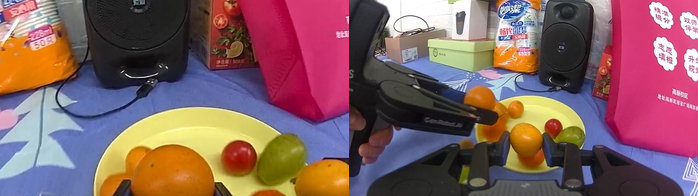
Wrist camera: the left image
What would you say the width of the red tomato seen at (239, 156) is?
roughly 1.2 inches

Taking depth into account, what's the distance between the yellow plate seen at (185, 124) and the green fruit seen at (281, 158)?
roughly 4.3 inches

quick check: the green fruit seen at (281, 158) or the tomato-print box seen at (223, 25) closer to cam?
the green fruit

